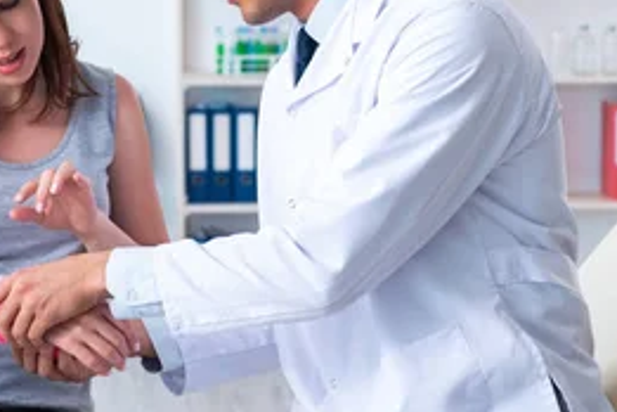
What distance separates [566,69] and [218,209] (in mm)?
1060

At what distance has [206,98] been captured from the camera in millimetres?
5452

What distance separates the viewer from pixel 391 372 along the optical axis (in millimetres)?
1797

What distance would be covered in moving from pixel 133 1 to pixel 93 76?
3027mm

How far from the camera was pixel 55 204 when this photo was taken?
2.12m

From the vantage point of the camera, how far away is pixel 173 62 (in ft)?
17.5

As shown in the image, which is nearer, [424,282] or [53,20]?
[424,282]

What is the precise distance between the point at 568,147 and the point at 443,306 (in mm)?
3740

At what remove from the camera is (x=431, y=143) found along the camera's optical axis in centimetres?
174

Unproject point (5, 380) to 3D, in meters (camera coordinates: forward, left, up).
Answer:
(2.16, 0.34, -0.20)

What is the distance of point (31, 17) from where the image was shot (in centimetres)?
223

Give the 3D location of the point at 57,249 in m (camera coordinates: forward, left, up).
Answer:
(2.24, 0.29, -0.05)

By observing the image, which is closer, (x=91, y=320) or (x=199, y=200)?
(x=91, y=320)

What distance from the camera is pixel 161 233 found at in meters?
2.36

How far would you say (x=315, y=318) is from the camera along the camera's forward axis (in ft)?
5.84

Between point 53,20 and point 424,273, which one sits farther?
point 53,20

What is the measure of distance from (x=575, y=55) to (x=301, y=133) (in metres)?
3.51

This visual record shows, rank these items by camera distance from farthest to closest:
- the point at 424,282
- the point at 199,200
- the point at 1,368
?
the point at 199,200 → the point at 1,368 → the point at 424,282

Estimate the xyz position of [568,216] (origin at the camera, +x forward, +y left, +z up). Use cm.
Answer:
(187, -26, -1)

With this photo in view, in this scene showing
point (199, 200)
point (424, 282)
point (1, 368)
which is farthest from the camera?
point (199, 200)

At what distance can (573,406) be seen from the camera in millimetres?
1792

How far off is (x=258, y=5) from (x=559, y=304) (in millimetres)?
422

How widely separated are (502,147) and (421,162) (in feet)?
0.33
